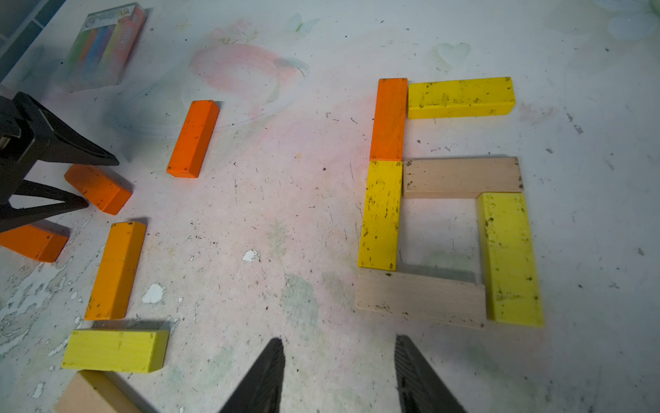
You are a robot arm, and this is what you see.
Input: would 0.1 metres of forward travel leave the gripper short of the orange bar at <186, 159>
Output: yes
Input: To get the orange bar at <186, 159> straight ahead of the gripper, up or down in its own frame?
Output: up
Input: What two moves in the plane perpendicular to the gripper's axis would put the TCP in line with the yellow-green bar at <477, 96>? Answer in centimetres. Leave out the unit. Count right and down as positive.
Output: 13.1, -8.2
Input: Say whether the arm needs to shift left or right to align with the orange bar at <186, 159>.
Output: left
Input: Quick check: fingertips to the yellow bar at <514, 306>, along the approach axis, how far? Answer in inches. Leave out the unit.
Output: 2.1
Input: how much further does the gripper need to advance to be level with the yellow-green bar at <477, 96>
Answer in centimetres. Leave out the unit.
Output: 17.3
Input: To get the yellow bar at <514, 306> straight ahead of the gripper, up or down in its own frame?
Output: down
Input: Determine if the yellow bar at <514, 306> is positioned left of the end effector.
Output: no
